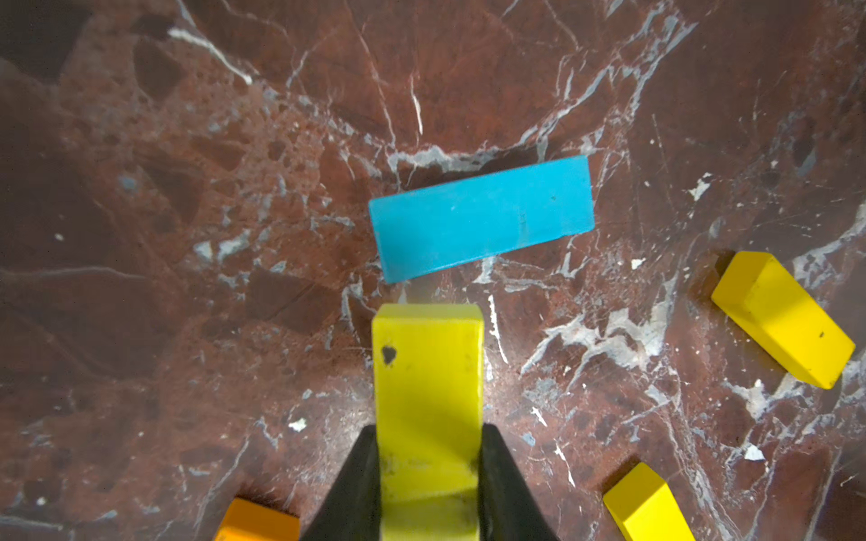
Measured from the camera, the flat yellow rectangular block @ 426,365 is 3.1 inches away.
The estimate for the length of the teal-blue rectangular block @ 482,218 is 3.5 inches.
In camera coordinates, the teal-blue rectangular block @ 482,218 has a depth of 4.6 inches.
